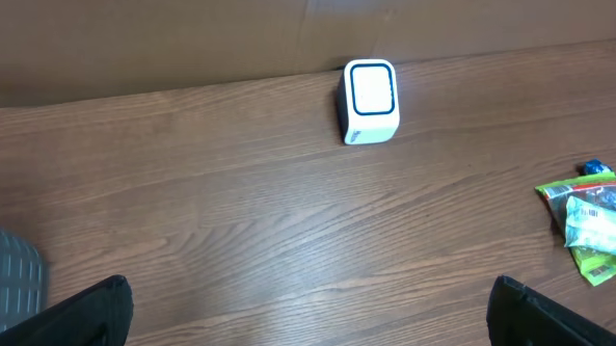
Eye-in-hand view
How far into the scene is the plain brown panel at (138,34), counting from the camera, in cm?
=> 47.7 centimetres
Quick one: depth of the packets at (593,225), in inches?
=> 21.6 inches
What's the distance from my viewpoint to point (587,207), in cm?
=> 56.1 centimetres
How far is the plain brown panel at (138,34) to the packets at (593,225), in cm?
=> 76.7 centimetres
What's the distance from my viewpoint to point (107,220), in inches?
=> 19.4 inches
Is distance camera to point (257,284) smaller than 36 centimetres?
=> No
